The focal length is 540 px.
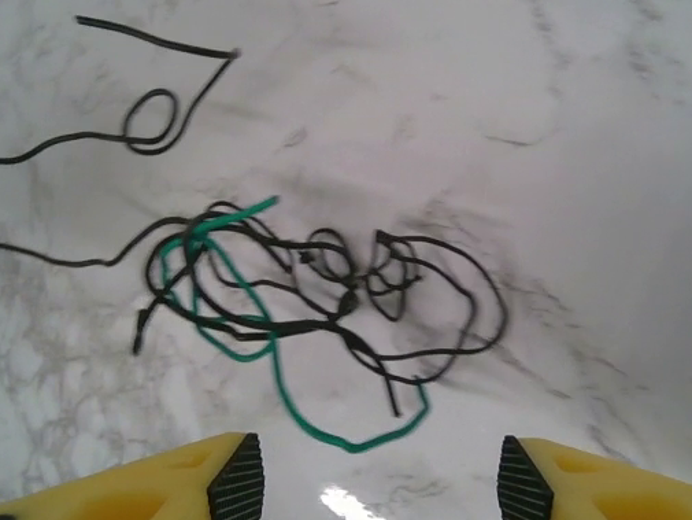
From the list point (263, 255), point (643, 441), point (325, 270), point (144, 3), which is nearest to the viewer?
point (643, 441)

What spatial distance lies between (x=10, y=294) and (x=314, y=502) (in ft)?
0.919

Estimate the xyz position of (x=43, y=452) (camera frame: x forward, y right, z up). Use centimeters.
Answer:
(31.2, -16.9, -10.7)

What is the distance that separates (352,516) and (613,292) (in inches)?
4.73

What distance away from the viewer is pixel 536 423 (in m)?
0.168

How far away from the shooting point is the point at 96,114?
366 mm

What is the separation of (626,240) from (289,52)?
18.7 centimetres

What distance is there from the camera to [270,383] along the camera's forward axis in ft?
0.760

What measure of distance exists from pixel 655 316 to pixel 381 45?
16.0cm

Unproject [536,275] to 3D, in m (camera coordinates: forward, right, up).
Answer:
(0.178, 0.064, -0.005)

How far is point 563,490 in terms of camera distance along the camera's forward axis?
2.70 inches

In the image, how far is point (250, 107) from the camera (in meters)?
0.280

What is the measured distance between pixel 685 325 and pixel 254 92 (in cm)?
22.2

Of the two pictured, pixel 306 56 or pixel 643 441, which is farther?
pixel 306 56

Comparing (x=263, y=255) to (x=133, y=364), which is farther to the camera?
(x=133, y=364)

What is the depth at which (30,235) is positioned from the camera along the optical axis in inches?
14.83

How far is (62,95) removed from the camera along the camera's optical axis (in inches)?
15.74

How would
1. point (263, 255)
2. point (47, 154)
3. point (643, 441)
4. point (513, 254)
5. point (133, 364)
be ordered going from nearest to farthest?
point (643, 441), point (513, 254), point (263, 255), point (133, 364), point (47, 154)

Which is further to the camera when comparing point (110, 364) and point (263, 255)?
point (110, 364)

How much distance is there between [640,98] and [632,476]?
142 millimetres

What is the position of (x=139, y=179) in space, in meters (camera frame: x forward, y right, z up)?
(0.321, -0.120, 0.047)

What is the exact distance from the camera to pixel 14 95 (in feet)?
1.464

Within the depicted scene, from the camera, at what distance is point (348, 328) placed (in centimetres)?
21.5
